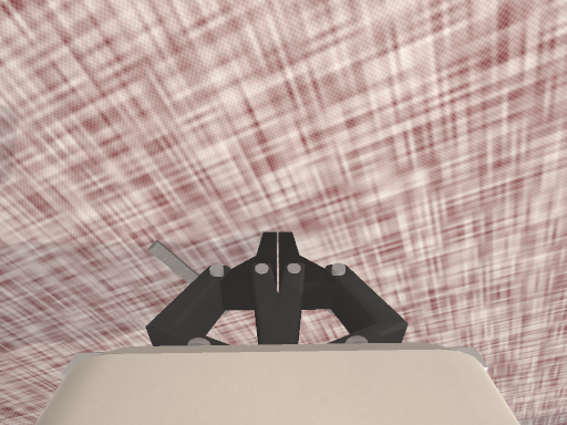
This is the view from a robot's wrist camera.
Which sits in front relative to the camera, the spot at (311, 174) or the spot at (130, 337)? I'd say the spot at (311, 174).
Nearer to camera: the spot at (245, 340), or the hex key seen at (173, 261)? I'd say the hex key seen at (173, 261).
So which is further, the spot at (185, 273) or the spot at (13, 395)? That would be the spot at (13, 395).
